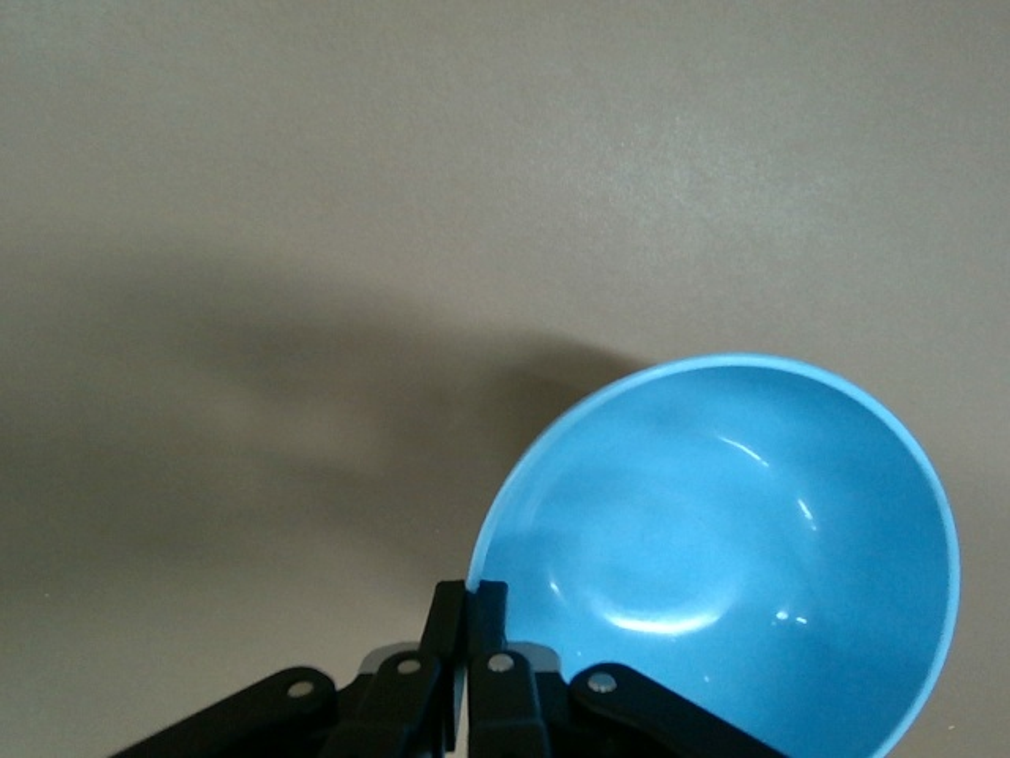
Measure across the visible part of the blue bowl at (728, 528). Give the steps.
Real size ≈ 11.6 cm
Opposite edges: (518, 463), (954, 615)
Apparent size = √((954 − 518)² + (615 − 463)²) = 462 px
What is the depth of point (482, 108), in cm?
23.1
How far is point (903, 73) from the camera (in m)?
0.233
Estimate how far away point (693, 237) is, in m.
0.244
